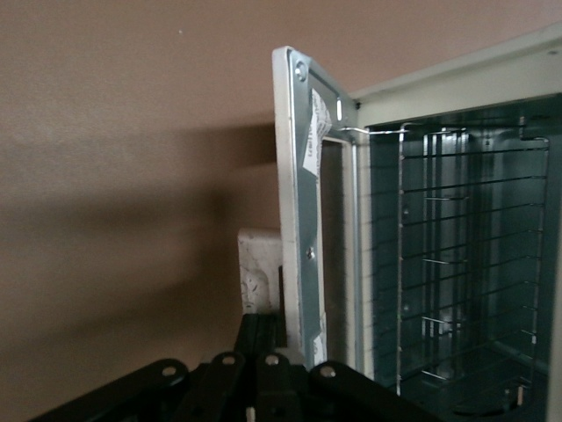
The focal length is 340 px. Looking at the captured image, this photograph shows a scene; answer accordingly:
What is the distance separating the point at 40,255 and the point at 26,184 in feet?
0.157

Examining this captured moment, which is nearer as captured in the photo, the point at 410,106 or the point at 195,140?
the point at 410,106

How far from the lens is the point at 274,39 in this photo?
278 millimetres

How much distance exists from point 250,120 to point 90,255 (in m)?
0.156

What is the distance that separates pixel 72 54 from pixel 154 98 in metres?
0.055

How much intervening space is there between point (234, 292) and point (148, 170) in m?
0.121

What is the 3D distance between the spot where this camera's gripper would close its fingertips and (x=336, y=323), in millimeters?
175

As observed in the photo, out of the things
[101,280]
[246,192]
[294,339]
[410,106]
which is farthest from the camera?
[246,192]

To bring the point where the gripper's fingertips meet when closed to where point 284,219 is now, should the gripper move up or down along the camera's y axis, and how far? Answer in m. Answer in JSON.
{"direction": "up", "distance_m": 0.050}

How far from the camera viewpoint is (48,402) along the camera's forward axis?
235mm

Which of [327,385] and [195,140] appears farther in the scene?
[195,140]

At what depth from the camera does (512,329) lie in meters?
0.350

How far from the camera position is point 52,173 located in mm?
222

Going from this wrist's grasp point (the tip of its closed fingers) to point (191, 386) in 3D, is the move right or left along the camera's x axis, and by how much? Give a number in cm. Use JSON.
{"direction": "left", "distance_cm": 1.8}

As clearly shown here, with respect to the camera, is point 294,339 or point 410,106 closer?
point 294,339

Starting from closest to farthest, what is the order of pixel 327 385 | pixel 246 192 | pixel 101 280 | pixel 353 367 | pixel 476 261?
pixel 327 385, pixel 101 280, pixel 246 192, pixel 353 367, pixel 476 261

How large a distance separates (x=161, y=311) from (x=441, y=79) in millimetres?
250

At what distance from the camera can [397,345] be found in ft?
1.035

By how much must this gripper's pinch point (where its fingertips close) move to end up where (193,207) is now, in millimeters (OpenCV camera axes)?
(-62, -57, 109)

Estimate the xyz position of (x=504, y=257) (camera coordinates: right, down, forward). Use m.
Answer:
(0.230, 0.048, 0.351)

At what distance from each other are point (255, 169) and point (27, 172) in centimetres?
15.6

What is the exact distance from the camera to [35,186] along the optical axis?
0.218 meters

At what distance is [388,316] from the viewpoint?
309 mm

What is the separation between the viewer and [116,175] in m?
0.238

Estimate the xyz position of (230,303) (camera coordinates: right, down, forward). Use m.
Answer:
(-0.046, 0.078, 0.286)

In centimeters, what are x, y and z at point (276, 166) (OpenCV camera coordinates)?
(-0.8, -3.9, 29.1)

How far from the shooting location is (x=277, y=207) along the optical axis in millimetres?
296
